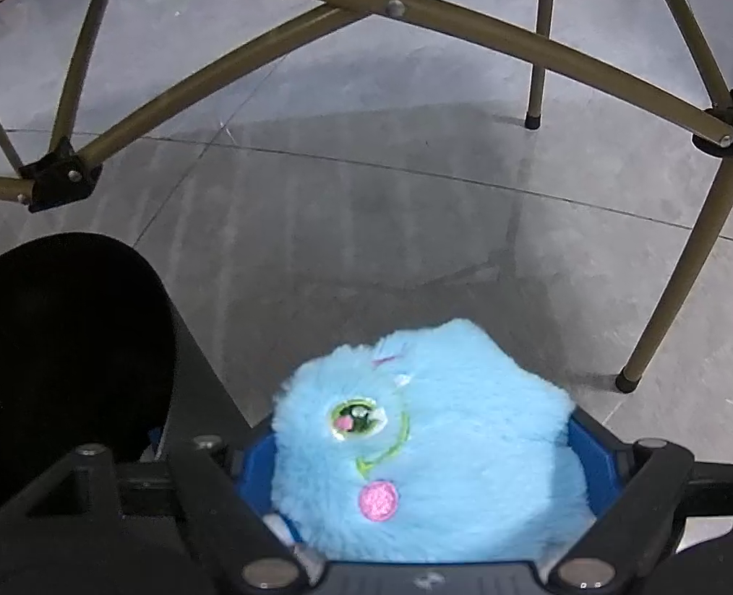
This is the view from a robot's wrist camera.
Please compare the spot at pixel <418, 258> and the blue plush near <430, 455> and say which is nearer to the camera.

The blue plush near <430, 455> is the nearer one.

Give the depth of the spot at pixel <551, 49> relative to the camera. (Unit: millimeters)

About 206 millimeters from the camera.

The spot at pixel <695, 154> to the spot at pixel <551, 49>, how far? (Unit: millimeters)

The distance is about 637 millimeters.

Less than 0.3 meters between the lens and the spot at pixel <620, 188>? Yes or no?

No.

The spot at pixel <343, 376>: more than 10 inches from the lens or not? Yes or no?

No.

